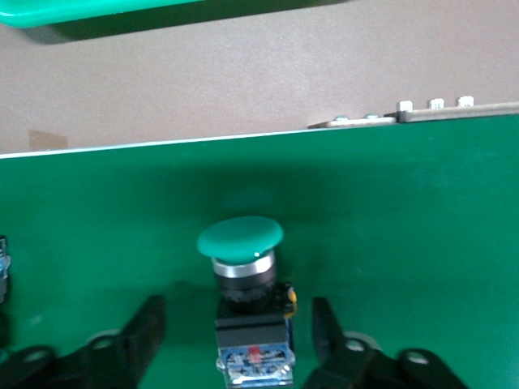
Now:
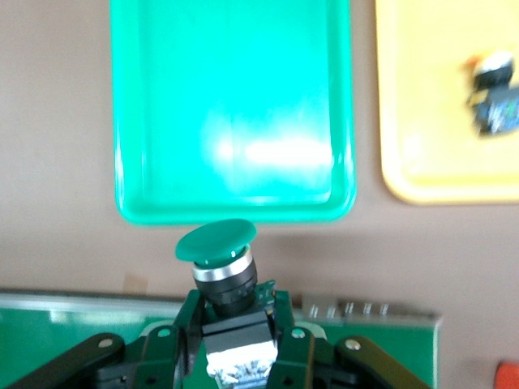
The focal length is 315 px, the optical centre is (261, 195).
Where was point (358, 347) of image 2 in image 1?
on the gripper
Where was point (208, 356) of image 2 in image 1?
moved
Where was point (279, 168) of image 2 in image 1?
out of view
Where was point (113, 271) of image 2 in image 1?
[9, 128]
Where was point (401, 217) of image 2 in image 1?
out of view
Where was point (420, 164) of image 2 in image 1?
out of view
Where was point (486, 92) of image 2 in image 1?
out of view
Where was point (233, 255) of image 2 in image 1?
moved
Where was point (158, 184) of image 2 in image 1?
out of view
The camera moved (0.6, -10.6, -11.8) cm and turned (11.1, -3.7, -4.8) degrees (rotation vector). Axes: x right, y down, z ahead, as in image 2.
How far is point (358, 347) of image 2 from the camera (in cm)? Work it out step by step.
Match in image 1: it moves with the camera, so can't triangulate
Depth ≈ 10.5 cm
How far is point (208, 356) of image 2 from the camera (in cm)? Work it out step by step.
Match in image 1: it moved, so can't triangulate
Depth ≈ 13.5 cm
